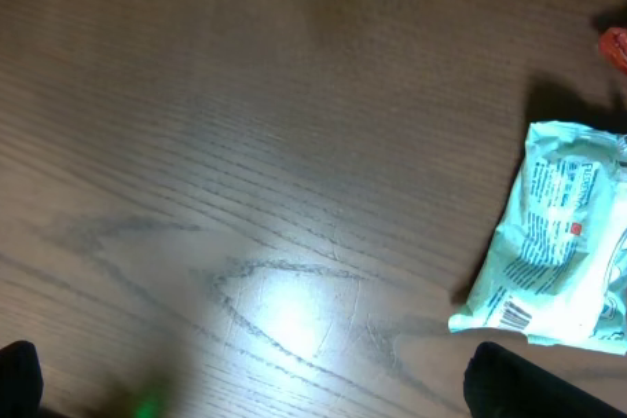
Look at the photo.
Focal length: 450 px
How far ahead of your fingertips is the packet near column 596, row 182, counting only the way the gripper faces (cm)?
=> 11
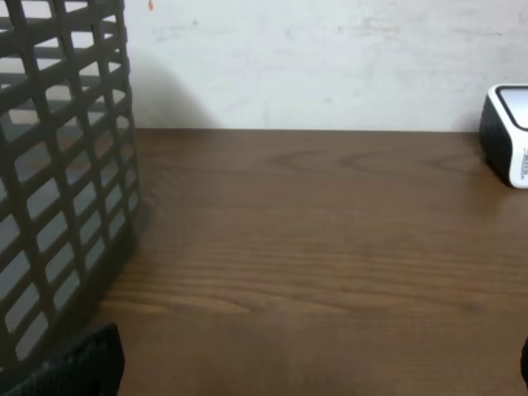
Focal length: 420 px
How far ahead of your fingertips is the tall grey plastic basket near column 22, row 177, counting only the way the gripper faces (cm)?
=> 14
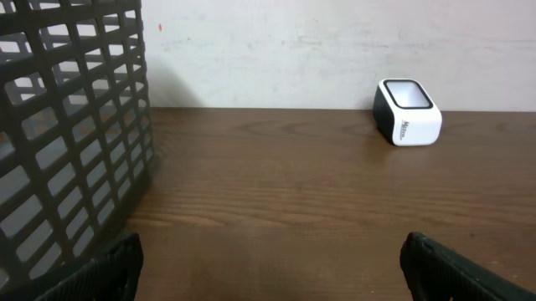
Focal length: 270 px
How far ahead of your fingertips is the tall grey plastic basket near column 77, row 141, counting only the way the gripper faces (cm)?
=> 13
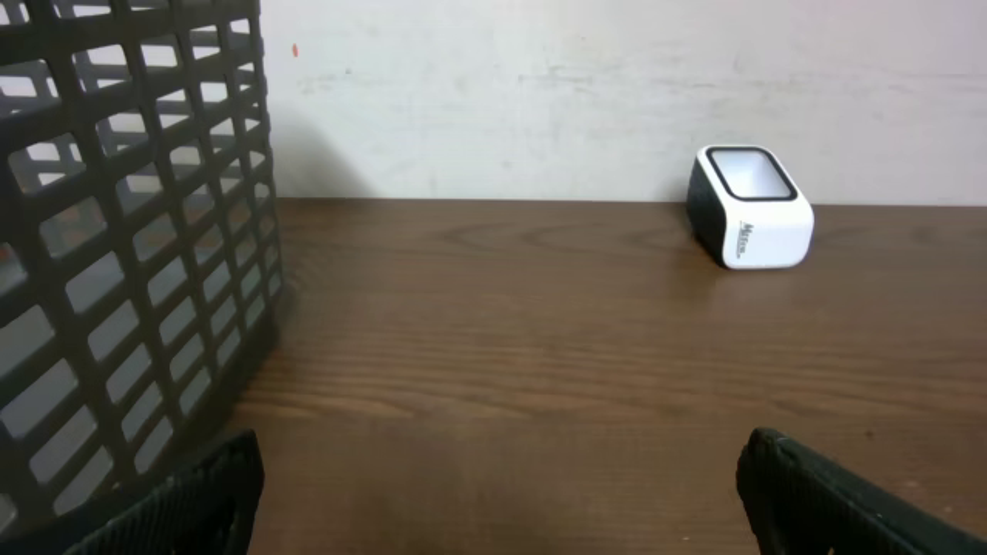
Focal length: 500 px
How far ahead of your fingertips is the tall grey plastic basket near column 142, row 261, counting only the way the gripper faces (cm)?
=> 13
